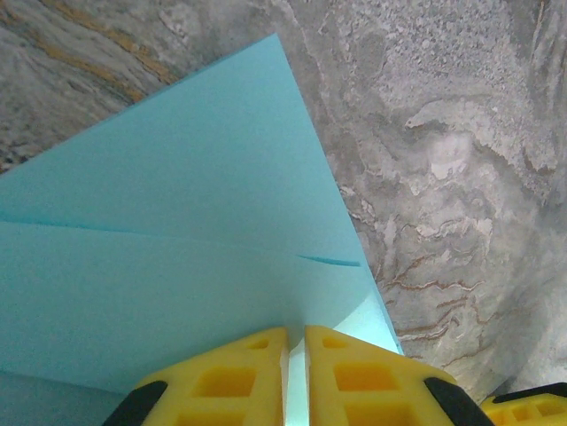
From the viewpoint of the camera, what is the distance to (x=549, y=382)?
0.24 metres

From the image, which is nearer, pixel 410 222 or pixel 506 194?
pixel 410 222

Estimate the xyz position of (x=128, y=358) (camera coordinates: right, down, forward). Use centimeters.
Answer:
(-3.3, 3.0, 7.2)

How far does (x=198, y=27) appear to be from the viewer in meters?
0.07

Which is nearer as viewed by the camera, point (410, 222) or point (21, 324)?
point (21, 324)

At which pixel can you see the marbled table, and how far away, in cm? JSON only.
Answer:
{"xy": [462, 177], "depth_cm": 12.7}

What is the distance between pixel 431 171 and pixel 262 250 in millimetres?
67

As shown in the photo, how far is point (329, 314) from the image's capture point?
0.10 m

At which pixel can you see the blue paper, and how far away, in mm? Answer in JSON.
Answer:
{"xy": [177, 231], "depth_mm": 72}

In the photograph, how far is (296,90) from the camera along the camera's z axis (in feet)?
0.26

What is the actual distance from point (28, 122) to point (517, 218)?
7.22 inches

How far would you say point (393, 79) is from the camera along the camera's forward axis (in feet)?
0.32

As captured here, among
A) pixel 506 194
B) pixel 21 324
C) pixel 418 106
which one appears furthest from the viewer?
pixel 506 194

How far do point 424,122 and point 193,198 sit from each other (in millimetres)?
78

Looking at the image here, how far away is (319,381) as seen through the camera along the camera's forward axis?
2.48 inches

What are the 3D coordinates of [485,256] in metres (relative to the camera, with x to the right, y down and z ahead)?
(0.086, 0.019, 0.150)

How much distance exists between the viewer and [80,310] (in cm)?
6.5

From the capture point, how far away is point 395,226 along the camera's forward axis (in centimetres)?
11.1

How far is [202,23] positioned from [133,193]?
0.04 metres
